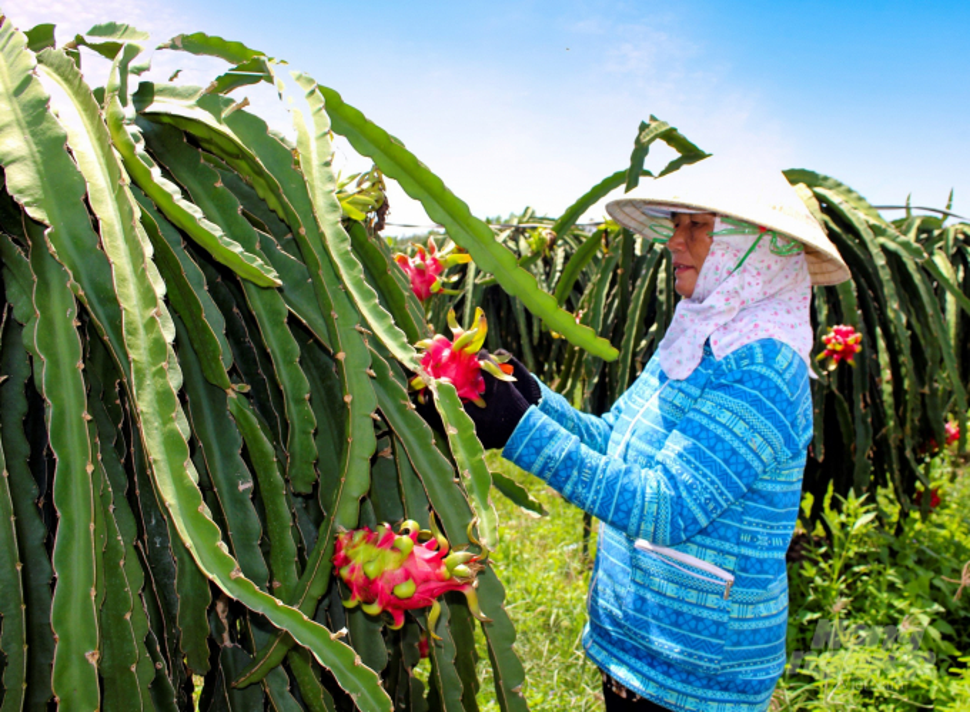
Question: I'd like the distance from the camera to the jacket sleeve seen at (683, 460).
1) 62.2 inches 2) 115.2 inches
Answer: 1) 62.2 inches

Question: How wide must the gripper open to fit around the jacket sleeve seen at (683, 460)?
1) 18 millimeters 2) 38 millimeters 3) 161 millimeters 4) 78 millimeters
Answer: 3) 161 millimeters

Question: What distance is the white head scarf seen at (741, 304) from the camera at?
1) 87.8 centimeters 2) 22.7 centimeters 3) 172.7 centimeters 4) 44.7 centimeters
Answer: 3) 172.7 centimeters

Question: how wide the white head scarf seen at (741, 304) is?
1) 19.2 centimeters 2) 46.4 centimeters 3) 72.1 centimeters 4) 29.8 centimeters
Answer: 4) 29.8 centimeters

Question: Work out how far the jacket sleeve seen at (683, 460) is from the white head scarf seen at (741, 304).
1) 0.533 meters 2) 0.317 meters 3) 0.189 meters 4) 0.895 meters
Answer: 2) 0.317 meters

